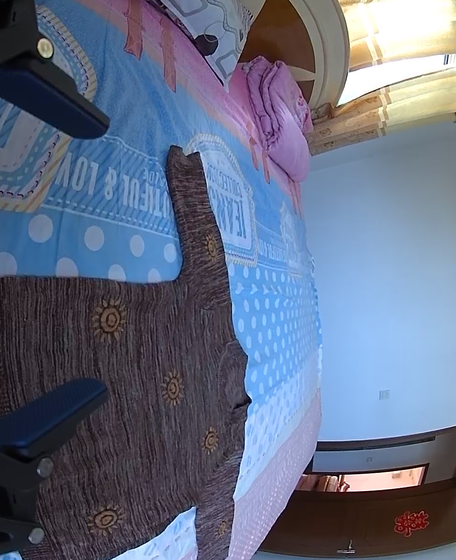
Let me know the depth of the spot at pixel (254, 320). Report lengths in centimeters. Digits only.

72.2

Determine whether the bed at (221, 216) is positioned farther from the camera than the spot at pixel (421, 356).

Nope.

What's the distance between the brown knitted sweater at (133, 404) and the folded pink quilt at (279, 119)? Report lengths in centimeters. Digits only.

109.8

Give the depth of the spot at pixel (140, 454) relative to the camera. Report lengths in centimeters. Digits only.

32.0

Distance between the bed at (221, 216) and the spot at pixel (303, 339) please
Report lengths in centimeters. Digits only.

75.3

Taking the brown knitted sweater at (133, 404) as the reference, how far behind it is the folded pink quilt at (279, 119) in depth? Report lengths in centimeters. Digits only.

68.1

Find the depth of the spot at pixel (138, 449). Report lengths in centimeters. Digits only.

31.9

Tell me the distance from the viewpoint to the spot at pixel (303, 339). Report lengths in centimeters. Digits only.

117.3

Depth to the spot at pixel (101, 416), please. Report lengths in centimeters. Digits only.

28.0

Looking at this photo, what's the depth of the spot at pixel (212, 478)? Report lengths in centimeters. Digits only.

45.2

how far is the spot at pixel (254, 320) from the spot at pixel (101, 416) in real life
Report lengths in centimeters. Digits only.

49.1

